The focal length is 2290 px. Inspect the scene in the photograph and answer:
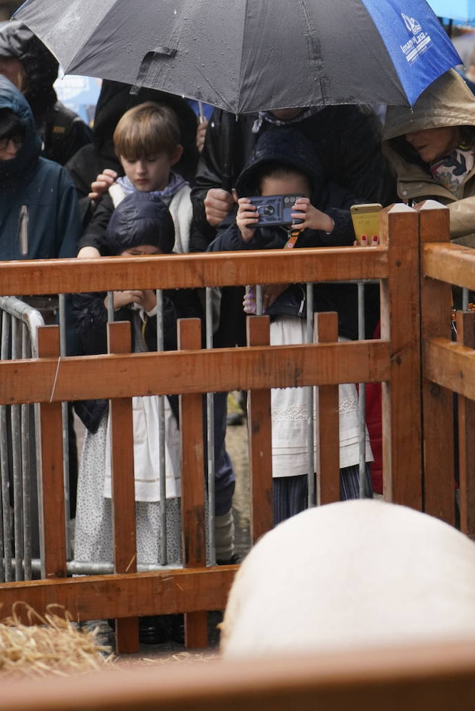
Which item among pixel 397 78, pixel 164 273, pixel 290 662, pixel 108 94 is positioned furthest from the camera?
pixel 108 94

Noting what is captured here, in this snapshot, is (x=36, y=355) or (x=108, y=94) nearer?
(x=36, y=355)

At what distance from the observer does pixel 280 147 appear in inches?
296

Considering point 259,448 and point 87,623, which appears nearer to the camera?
point 259,448

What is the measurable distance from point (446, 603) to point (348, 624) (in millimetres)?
188

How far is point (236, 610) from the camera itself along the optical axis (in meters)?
3.90

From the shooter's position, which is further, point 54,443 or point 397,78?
point 397,78

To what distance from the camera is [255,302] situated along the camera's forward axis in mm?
7178

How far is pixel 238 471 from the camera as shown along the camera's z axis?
37.5 ft

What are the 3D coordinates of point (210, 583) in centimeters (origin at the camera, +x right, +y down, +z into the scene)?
(-7, 60, 601)

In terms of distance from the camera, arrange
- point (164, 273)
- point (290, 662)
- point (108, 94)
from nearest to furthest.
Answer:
point (290, 662) → point (164, 273) → point (108, 94)

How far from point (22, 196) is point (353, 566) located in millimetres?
4981

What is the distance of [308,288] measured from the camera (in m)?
6.13

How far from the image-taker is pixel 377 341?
19.9ft

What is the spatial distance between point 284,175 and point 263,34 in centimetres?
48

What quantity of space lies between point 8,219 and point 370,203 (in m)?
1.60

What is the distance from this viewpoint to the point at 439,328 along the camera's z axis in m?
6.07

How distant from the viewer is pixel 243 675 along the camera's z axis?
1813mm

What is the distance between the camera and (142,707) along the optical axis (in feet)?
5.91

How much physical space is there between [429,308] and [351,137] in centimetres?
192

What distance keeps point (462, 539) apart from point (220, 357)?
1812 millimetres

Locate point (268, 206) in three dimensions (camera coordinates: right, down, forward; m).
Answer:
(0.10, -0.48, 7.37)

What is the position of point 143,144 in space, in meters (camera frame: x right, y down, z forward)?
(-0.34, -0.77, 8.36)
